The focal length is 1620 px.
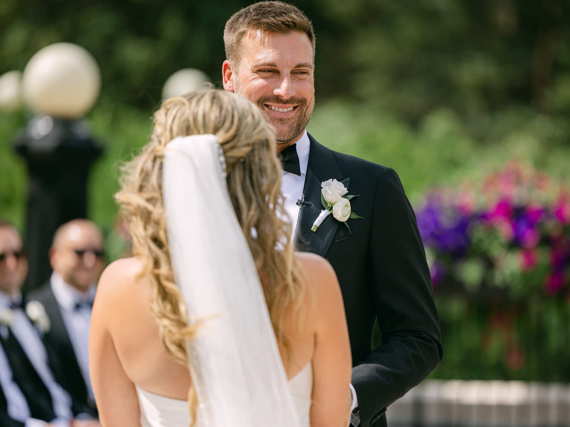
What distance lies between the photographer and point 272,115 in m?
5.27

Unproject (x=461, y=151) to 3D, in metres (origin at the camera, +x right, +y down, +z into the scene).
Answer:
(2.60, -0.92, 23.99)

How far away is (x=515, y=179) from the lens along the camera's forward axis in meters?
15.0

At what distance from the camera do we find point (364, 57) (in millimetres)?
37561

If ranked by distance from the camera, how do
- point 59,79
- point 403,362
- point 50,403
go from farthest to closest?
point 59,79 > point 50,403 > point 403,362

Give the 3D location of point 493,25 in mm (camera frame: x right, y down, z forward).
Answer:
(4672, -4208, 36375)

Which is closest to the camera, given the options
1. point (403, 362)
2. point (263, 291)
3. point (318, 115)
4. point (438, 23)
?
point (263, 291)

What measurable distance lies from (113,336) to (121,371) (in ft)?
0.36

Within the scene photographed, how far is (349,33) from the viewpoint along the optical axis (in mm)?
41560

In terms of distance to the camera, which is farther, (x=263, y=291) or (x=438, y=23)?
(x=438, y=23)

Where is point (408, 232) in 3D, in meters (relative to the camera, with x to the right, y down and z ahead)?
(0.39, 0.06, 5.08)

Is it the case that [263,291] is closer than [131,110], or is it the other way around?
[263,291]

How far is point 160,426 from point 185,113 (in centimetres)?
77

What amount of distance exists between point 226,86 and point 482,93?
3091 centimetres

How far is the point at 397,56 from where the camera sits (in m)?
36.8

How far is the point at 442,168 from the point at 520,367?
7.55m

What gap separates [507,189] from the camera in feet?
47.9

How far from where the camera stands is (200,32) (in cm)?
3606

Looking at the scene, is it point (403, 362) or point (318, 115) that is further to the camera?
point (318, 115)

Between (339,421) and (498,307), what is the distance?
11.0 metres

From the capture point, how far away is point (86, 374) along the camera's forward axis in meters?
11.2

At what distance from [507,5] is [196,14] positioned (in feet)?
23.1

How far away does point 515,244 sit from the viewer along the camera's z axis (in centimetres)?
1433
